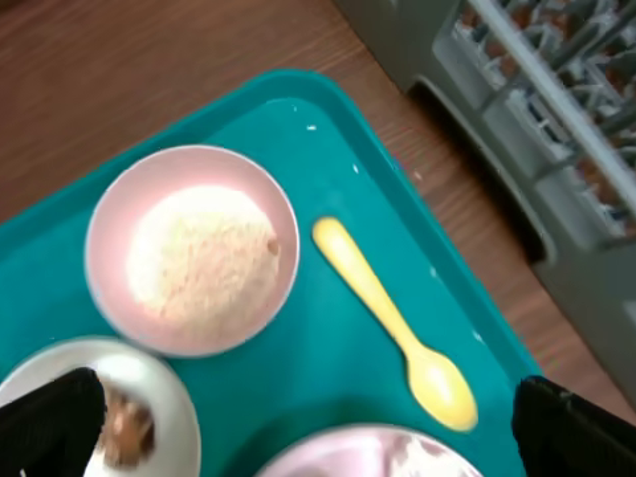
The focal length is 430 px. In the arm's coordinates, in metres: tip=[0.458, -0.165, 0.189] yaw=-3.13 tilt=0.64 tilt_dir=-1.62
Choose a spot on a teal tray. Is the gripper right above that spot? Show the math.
Teal tray: at (313, 378)
Spot straight below the gripper: (295, 343)
Offset right in the picture ~ 0.012 m
Offset up in the picture ~ -0.021 m
Picture right, in the arm's axes = (cos(yaw), sin(yaw)) = (cos(-3.13), sin(-3.13)) = (-1.000, -0.012)
Picture up, in the arm's axes = (-sin(yaw), cos(yaw)) = (0.012, -1.000)
Move = offset right * picture right + offset up * picture up = 0.012 * (-1.000, -0.012) + (-0.021) * (0.012, -1.000) = (-0.012, 0.021) m
Target = tip + move = (0.458, -0.165) + (-0.012, 0.021) = (0.446, -0.144) m
Distance to move = sqrt((-0.012)**2 + 0.021**2) = 0.024 m
Lined up (within 0.02 m)? 0.024 >= 0.02, so no
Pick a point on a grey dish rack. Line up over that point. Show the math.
Grey dish rack: at (581, 84)
Spot straight below the gripper: (295, 343)
Offset right in the picture ~ 0.203 m
Offset up in the picture ~ 0.184 m
Picture right, in the arm's axes = (cos(yaw), sin(yaw)) = (cos(-3.13), sin(-3.13)) = (-1.000, -0.012)
Picture up, in the arm's axes = (-sin(yaw), cos(yaw)) = (0.012, -1.000)
Move = offset right * picture right + offset up * picture up = 0.203 * (-1.000, -0.012) + 0.184 * (0.012, -1.000) = (-0.201, -0.186) m
Target = tip + move = (0.458, -0.165) + (-0.201, -0.186) = (0.257, -0.351) m
Distance to move = sqrt((-0.201)**2 + (-0.186)**2) = 0.274 m
Lined up already (within 0.02 m)? 0.274 >= 0.02, so no
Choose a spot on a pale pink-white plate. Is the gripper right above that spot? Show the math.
Pale pink-white plate: at (186, 166)
Spot straight below the gripper: (295, 343)
Offset right in the picture ~ -0.066 m
Offset up in the picture ~ 0.103 m
Picture right, in the arm's axes = (cos(yaw), sin(yaw)) = (cos(-3.13), sin(-3.13)) = (-1.000, -0.012)
Picture up, in the arm's axes = (-sin(yaw), cos(yaw)) = (0.012, -1.000)
Move = offset right * picture right + offset up * picture up = -0.066 * (-1.000, -0.012) + 0.103 * (0.012, -1.000) = (0.067, -0.102) m
Target = tip + move = (0.458, -0.165) + (0.067, -0.102) = (0.525, -0.267) m
Distance to move = sqrt(0.067**2 + (-0.102)**2) = 0.122 m
Lined up (within 0.02 m)? 0.122 >= 0.02, so no
